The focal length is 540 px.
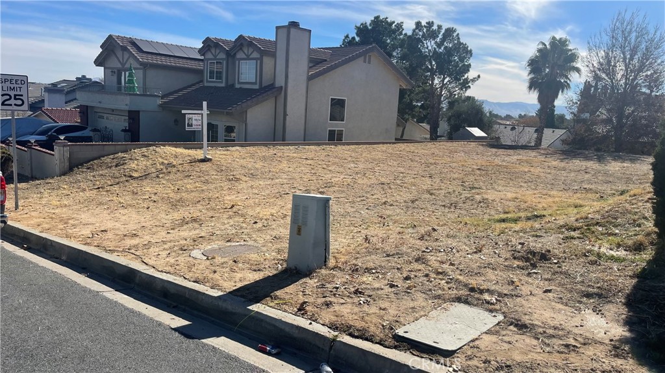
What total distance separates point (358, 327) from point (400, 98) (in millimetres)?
48495

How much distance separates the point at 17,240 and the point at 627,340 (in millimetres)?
9476

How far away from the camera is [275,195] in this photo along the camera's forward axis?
497 inches

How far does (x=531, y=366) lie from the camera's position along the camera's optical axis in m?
4.14

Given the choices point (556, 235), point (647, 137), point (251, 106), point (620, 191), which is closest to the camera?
point (556, 235)

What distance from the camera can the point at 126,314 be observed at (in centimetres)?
583

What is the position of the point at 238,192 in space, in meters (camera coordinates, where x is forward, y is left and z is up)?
(12.98, 2.28, -0.16)

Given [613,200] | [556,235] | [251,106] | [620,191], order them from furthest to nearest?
[251,106]
[620,191]
[613,200]
[556,235]

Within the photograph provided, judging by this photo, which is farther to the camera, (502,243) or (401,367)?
(502,243)

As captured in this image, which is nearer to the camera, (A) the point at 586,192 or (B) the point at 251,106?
(A) the point at 586,192

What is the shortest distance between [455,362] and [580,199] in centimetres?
906

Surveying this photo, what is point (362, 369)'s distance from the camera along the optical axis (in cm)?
455

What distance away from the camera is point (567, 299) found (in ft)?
17.5

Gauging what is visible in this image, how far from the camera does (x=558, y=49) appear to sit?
4103cm

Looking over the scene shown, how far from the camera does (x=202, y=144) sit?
61.1 feet

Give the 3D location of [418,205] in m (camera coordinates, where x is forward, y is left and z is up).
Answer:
(11.29, -1.80, -0.41)

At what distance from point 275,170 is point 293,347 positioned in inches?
449

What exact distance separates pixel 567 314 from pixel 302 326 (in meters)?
2.46

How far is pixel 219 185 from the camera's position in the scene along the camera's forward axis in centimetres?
1389

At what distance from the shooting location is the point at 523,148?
1158 inches

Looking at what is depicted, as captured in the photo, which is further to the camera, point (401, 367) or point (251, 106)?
point (251, 106)

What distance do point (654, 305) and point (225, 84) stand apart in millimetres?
29182

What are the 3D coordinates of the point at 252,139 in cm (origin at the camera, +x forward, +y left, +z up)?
(2809, 415, 244)
